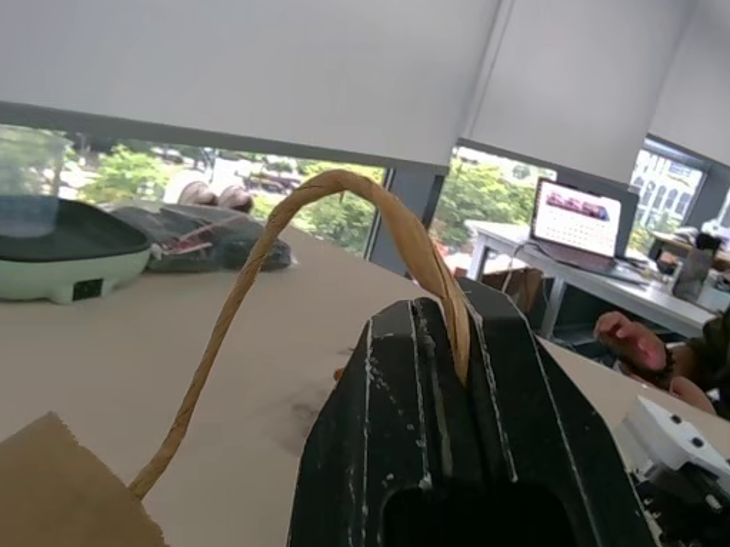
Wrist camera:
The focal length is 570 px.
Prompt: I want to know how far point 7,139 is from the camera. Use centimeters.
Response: 51.0 cm

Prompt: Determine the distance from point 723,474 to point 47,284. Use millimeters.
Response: 503 mm

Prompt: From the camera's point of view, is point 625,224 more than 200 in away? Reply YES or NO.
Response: NO

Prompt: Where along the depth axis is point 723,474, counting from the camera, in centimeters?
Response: 27.8 cm

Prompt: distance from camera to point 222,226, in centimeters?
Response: 66.7 cm

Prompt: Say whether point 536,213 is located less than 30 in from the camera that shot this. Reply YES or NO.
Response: NO

